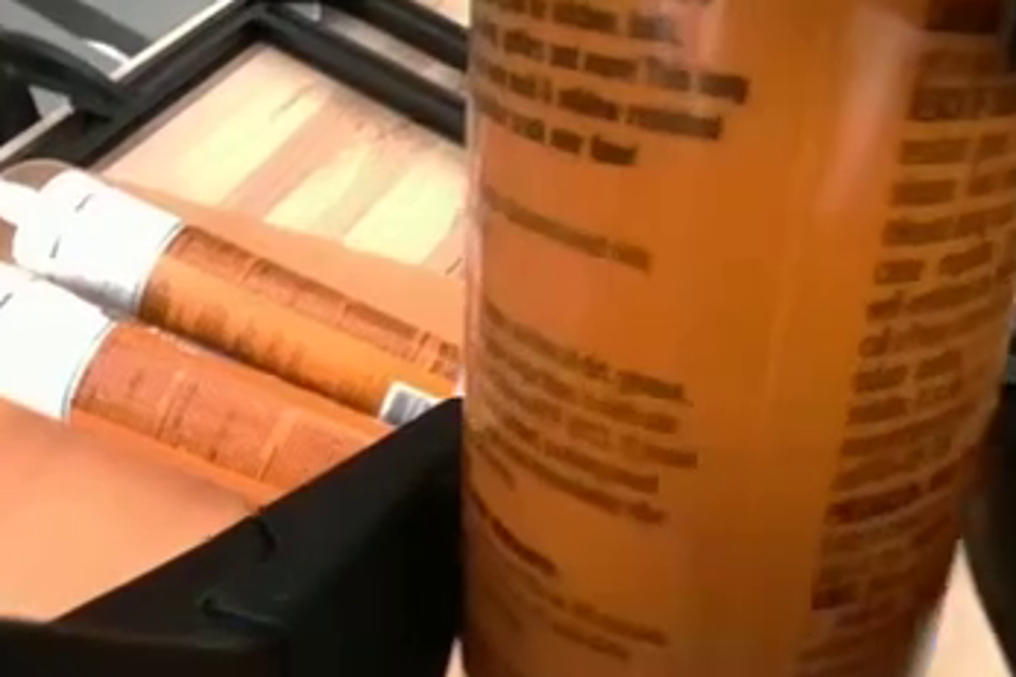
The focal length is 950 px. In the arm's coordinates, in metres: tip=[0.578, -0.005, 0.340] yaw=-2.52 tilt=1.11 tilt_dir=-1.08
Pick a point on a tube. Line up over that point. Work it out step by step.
Tube: at (759, 133)
Where the gripper would land: (727, 443)
Offset right in the image ≈ -0.016 m (as if seen from straight overhead; perspective puts the point's pixel right of the landing spot)
Offset up in the image ≈ -0.012 m (as if seen from straight overhead; perspective puts the point's pixel above the landing spot)
Image right, in the arm's axes = (cos(yaw), sin(yaw)) = (cos(-2.52), sin(-2.52)) = (-0.813, -0.582)
Image up, in the arm's axes = (-sin(yaw), cos(yaw)) = (0.582, -0.813)
Move = offset right × image right + offset up × image up = -0.016 × (-0.813, -0.582) + (-0.012) × (0.582, -0.813) = (0.006, 0.019) m
Goal = tip + move = (0.578, -0.005) + (0.006, 0.019) = (0.584, 0.014) m
Distance to move = √(0.006² + 0.019²) = 0.01992 m
Lined up already (within 0.02 m)? 0.01992 < 0.02, so yes
